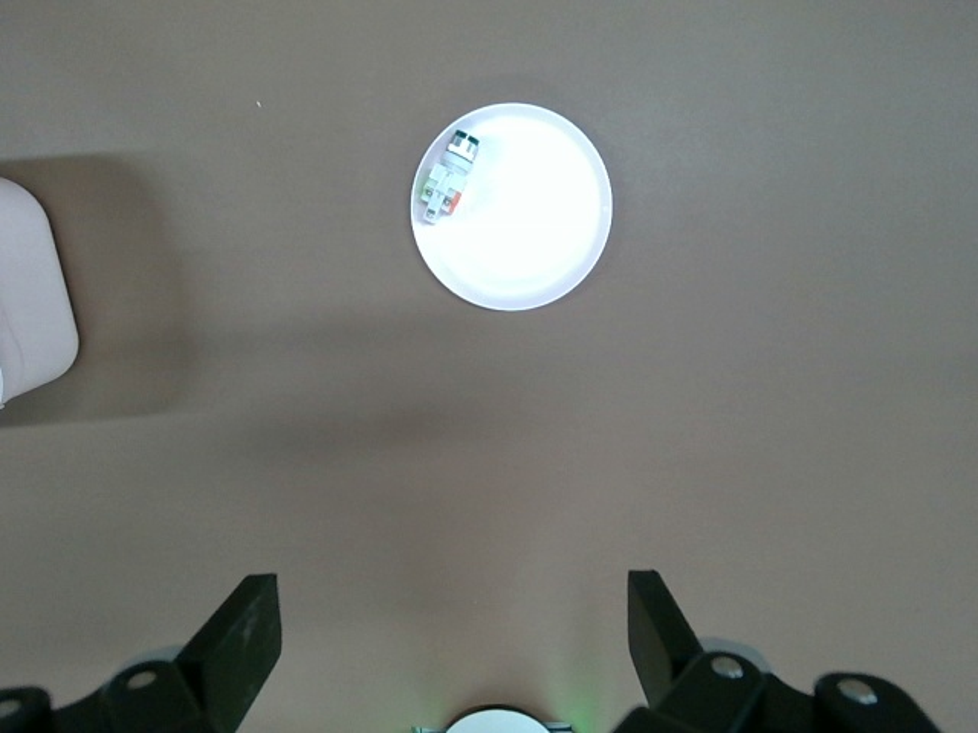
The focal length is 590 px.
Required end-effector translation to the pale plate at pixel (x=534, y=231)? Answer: right: 54 mm, up: 143 mm, forward: 414 mm
